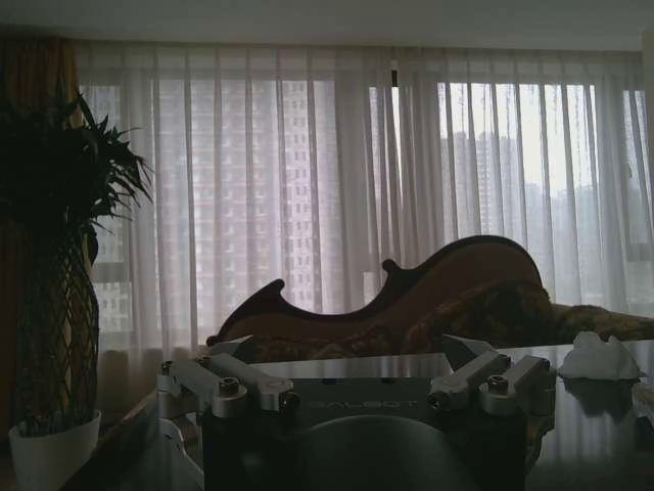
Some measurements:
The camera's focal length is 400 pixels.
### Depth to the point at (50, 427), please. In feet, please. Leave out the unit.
5.5

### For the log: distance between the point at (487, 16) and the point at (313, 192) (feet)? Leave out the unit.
4.5

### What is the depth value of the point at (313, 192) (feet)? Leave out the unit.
8.3

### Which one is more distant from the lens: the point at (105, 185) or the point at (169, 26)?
point at (169, 26)

